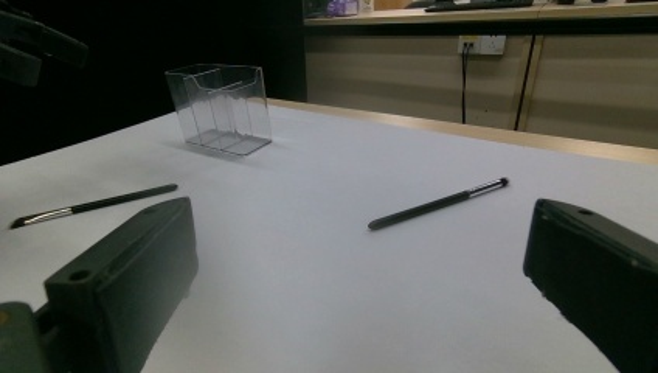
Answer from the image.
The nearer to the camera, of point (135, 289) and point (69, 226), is point (135, 289).
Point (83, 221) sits 12.9 in from the camera.
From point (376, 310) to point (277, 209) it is 5.8 in.
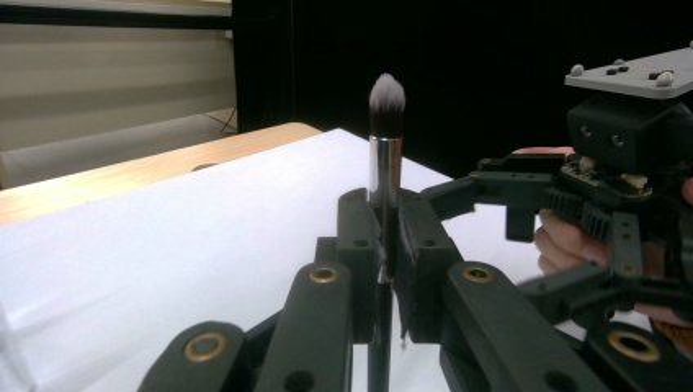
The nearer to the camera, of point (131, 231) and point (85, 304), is point (85, 304).
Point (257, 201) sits 15.9 in from the camera.
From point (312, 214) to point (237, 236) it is 3.5 in.
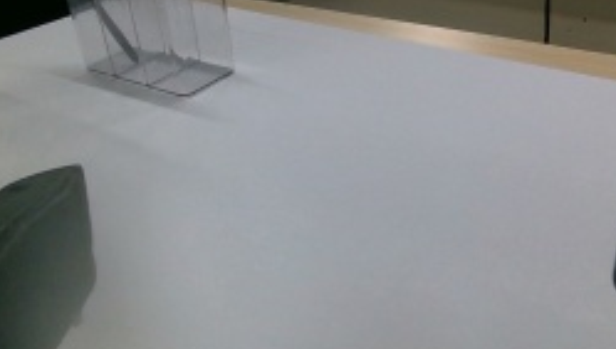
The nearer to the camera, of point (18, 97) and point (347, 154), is point (347, 154).
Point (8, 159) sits 13.5 in from the camera.
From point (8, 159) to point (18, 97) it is 4.0 in.
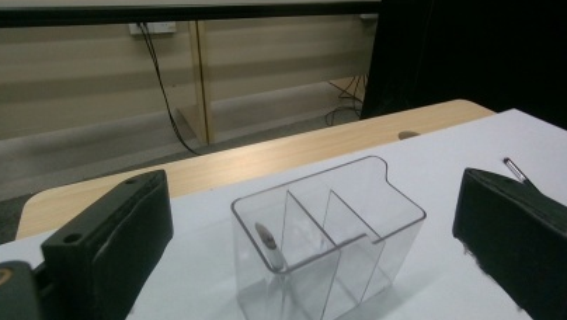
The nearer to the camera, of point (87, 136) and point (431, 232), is point (431, 232).
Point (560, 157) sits 17.9 in from the camera.
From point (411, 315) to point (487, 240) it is 7.9 in.
